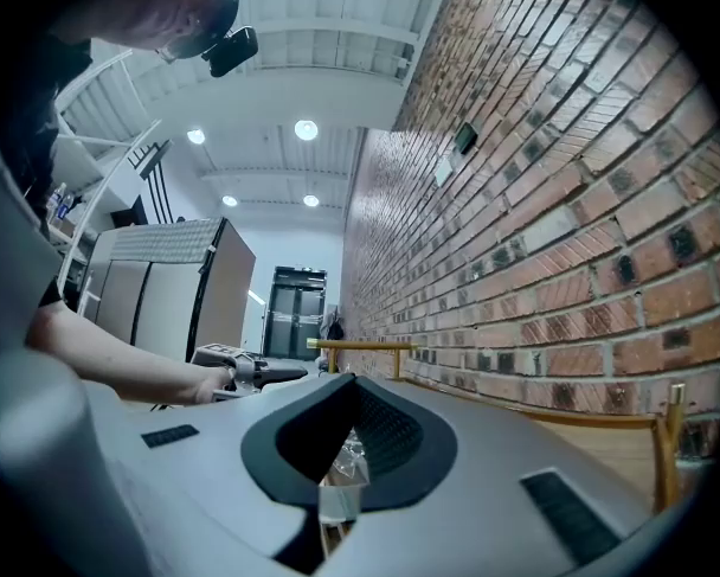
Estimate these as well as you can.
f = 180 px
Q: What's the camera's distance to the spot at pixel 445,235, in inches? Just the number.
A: 23.3
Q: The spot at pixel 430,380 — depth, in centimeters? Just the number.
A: 59.1
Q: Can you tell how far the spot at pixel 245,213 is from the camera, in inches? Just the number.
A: 241.2
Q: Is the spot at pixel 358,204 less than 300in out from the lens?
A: Yes
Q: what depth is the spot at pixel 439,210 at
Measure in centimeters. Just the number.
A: 62.8
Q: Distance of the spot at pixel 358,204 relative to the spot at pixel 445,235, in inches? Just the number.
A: 116.3
